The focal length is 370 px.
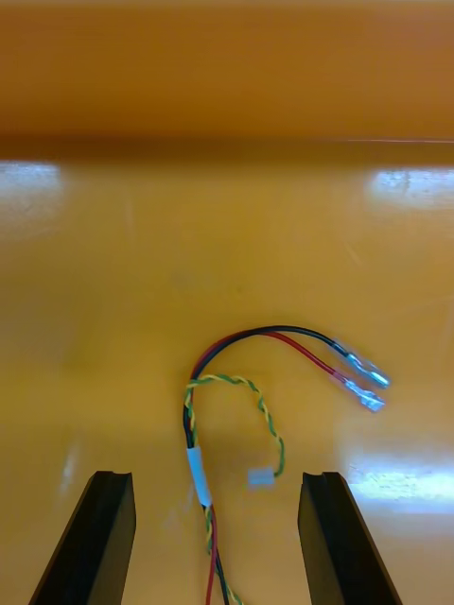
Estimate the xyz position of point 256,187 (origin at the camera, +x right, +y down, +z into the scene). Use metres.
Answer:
(0.012, -0.036, 0.118)

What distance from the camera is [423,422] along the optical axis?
136 millimetres

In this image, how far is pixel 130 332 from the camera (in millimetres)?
130

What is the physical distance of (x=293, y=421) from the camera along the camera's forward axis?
13.6 cm

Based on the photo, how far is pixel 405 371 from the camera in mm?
131

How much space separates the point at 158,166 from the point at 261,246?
1.62 inches

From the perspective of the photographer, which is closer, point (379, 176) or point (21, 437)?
point (379, 176)

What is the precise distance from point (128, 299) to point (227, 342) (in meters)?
0.037

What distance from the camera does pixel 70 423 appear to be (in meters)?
0.140

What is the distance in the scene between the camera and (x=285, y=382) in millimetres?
133

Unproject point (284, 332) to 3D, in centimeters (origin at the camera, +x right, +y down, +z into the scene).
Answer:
(2.2, 1.0, 12.9)

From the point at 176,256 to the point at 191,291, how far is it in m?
0.013

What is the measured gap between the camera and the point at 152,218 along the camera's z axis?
121 millimetres

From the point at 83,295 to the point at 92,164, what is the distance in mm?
43

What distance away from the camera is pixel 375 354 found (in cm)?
13.0

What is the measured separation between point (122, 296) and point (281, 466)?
0.283 ft

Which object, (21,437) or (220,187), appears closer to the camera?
(220,187)

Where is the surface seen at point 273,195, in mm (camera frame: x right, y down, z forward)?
(17, -34, 118)

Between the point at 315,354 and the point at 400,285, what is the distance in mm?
36

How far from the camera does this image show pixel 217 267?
124 mm
